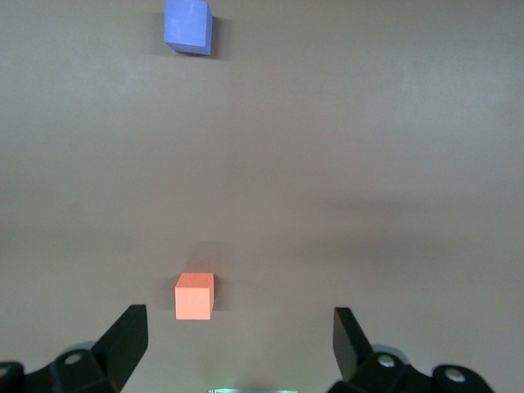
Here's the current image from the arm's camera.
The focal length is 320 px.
On the horizontal axis of the image, the gripper is positioned relative to the orange block located at (195, 286) on the right.
The vertical direction in the image that takes the gripper toward the blue block located at (188, 24) is up.
Looking at the image, the orange block located at (195, 286) is positioned relative to the blue block located at (188, 24) in this vertical direction: down.
Increasing the gripper's distance from the blue block located at (188, 24) requires a lateral move to the right.
